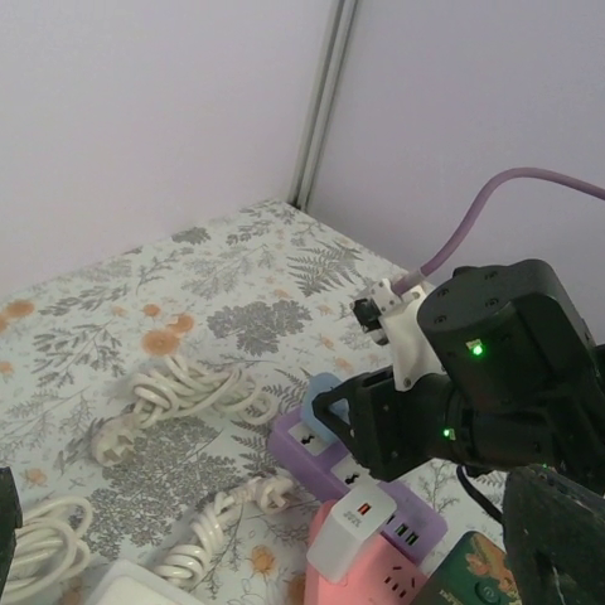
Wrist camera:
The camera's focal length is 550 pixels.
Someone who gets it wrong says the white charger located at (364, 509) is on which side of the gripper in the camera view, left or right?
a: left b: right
a
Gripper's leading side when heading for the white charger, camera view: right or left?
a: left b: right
b
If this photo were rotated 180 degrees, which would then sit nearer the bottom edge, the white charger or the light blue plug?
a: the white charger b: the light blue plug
b
